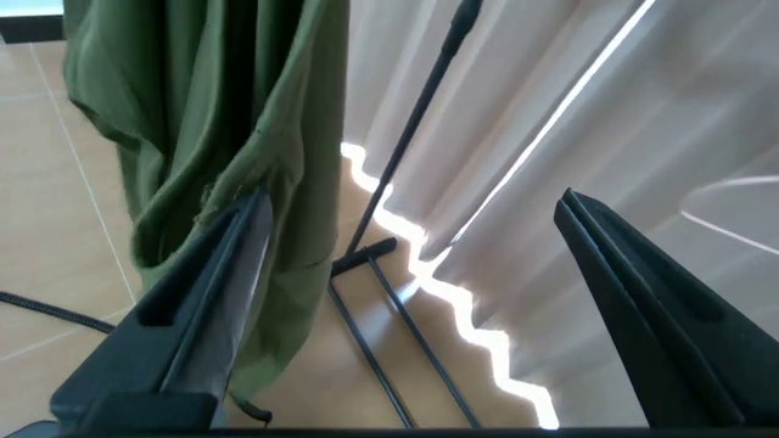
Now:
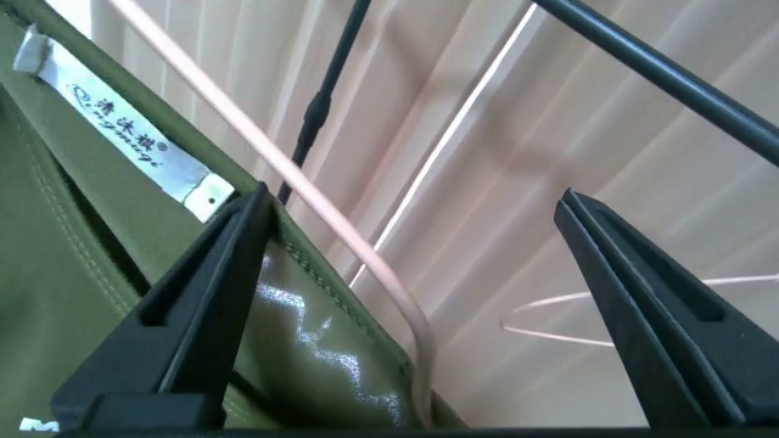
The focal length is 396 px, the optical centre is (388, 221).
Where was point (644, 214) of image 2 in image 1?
out of view
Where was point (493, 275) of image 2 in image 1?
[640, 217]
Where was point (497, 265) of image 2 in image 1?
[647, 205]
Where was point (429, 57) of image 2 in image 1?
out of view
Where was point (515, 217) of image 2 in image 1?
[682, 148]
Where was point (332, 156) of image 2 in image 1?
[470, 78]
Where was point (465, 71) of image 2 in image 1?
out of view
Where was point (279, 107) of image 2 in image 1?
[418, 28]
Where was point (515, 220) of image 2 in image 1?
[681, 152]
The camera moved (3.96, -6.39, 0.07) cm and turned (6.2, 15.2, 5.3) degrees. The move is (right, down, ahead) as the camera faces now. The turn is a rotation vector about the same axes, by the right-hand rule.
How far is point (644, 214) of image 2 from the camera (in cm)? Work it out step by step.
Same point in image 1: out of view, so can't triangulate
Depth ≈ 56.5 cm
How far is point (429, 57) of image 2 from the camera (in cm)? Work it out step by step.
Same point in image 1: out of view, so can't triangulate
Depth ≈ 61.6 cm
